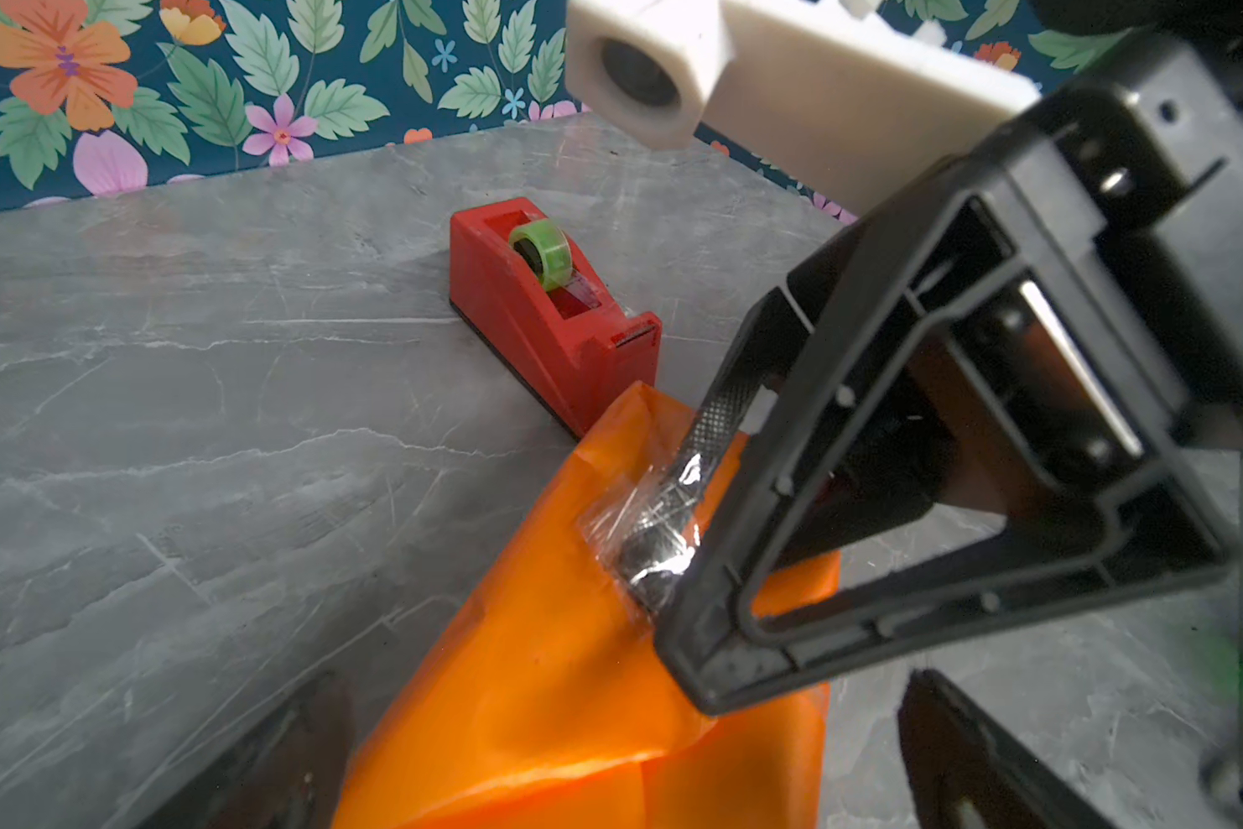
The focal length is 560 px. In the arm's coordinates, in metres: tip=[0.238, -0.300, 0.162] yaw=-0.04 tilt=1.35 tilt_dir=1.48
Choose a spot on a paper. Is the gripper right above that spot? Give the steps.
Paper: pixel (556, 701)
Spot straight below the gripper: (638, 695)
Offset right in the image ≈ -0.012 m
Offset up in the image ≈ 0.008 m
Image right, in the arm's axes = (cos(yaw), sin(yaw)) = (cos(-0.04), sin(-0.04)) = (0.999, -0.040)
Image up, in the arm's axes = (-sin(yaw), cos(yaw)) = (0.040, 0.999)
Move = offset right · image right + offset up · image up = -0.012 · (0.999, -0.040) + 0.008 · (0.040, 0.999) = (-0.012, 0.008) m
Goal = tip + move = (0.238, -0.300) + (-0.012, 0.008) = (0.226, -0.292) m
Length of the move = √((-0.012)² + 0.008²) = 0.014 m
Lined up (within 0.02 m)? 0.014 < 0.02, so yes
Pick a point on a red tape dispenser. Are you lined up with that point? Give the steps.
Red tape dispenser: pixel (546, 309)
Spot straight below the gripper: (638, 695)
Offset right in the image ≈ -0.035 m
Offset up in the image ≈ 0.232 m
Image right, in the arm's axes = (cos(yaw), sin(yaw)) = (cos(-0.04), sin(-0.04)) = (0.999, -0.040)
Image up, in the arm's axes = (-sin(yaw), cos(yaw)) = (0.040, 0.999)
Move = offset right · image right + offset up · image up = -0.035 · (0.999, -0.040) + 0.232 · (0.040, 0.999) = (-0.026, 0.233) m
Goal = tip + move = (0.238, -0.300) + (-0.026, 0.233) = (0.212, -0.067) m
Length of the move = √((-0.026)² + 0.233²) = 0.234 m
Lined up (within 0.02 m)? 0.234 ≥ 0.02, so no
